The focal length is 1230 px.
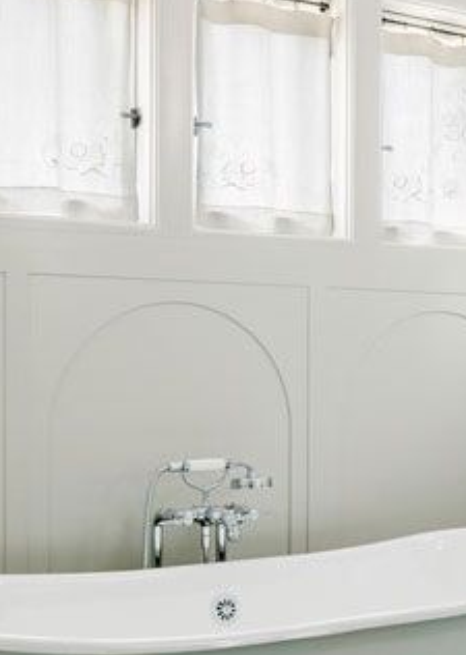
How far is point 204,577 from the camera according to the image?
310 cm

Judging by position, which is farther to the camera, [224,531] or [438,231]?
[438,231]

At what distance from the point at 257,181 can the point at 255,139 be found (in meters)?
0.12

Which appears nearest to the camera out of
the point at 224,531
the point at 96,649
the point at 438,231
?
the point at 96,649

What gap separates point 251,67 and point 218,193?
1.27 ft

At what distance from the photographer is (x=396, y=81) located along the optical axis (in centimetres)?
378

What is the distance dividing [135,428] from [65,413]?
7.8 inches

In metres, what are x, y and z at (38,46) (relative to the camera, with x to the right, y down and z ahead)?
(-0.51, -0.74, 3.29)

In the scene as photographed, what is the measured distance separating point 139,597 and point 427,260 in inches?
54.1

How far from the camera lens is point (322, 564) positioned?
3239 millimetres

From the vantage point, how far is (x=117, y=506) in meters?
3.29

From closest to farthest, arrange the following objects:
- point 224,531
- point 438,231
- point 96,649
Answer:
point 96,649 → point 224,531 → point 438,231

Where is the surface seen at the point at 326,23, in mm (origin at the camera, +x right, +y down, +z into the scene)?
(280, -915, 3667)

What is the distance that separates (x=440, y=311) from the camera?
375 cm

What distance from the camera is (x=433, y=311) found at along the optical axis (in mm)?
3741

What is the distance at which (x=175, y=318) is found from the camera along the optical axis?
3368mm

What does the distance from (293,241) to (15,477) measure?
101cm

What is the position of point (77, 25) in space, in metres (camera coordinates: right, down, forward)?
(-0.41, -0.81, 3.34)

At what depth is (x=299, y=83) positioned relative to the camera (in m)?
3.63

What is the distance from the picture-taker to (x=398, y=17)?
12.5 ft

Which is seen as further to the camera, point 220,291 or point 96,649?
point 220,291

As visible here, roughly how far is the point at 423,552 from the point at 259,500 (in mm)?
476
